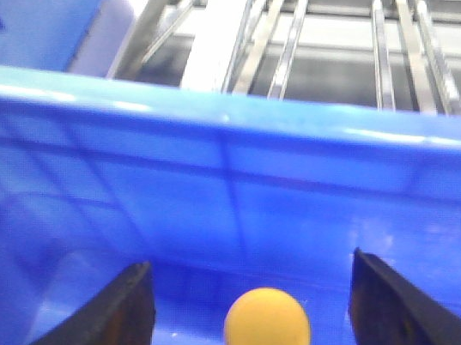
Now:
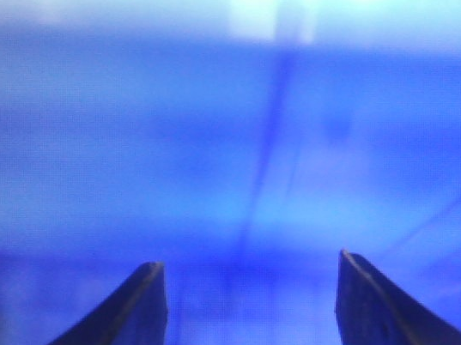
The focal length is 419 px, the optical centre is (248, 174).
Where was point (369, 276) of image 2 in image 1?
on the gripper
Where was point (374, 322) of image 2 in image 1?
on the gripper
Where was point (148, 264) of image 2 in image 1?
on the gripper
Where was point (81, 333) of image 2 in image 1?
on the gripper
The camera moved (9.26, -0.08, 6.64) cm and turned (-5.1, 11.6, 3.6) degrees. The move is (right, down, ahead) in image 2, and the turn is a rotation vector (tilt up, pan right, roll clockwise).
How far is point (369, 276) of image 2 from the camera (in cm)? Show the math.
Same point in image 1: it moves with the camera, so can't triangulate
Estimated depth: about 9.8 cm
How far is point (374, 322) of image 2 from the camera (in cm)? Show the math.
Same point in image 1: it moves with the camera, so can't triangulate
Estimated depth: about 8.6 cm
